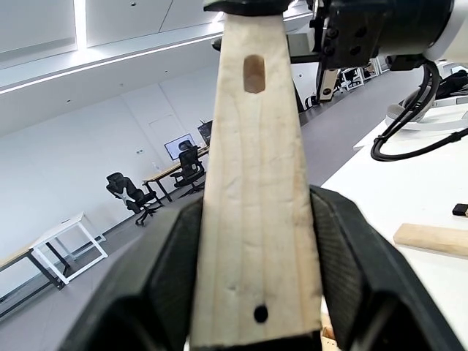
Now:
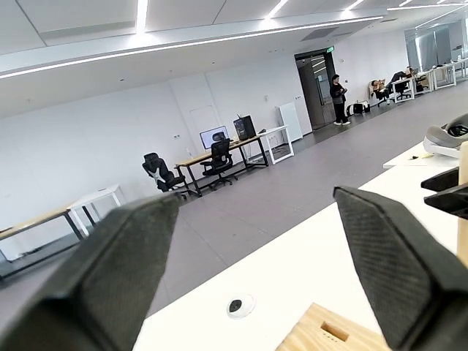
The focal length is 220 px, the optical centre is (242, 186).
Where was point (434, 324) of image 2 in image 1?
on the gripper
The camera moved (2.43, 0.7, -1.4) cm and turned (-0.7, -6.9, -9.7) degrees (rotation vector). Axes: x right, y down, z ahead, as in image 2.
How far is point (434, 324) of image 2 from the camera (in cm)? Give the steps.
In image 1: it moves with the camera, so can't triangulate
Depth ≈ 4.9 cm
